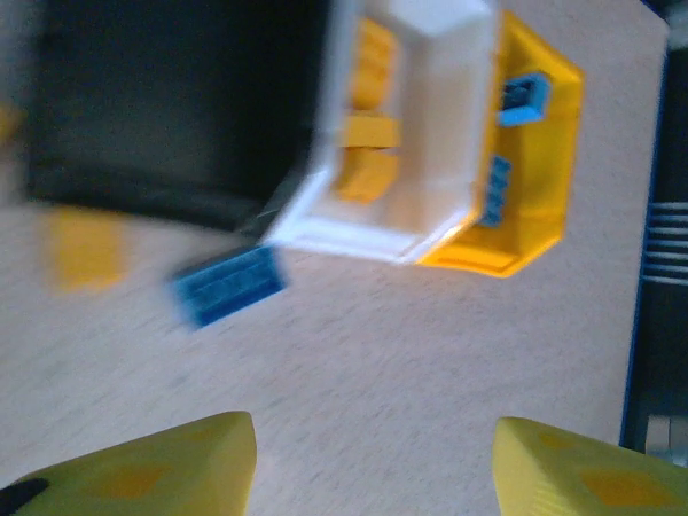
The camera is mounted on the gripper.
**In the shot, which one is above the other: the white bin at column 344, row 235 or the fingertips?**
the white bin at column 344, row 235

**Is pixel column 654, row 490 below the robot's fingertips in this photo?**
yes

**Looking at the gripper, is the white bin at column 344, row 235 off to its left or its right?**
left

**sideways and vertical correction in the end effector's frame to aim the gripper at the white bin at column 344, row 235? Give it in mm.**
left: 19 millimeters / down: 35 millimeters

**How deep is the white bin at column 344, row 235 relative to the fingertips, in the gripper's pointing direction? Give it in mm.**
198 millimeters

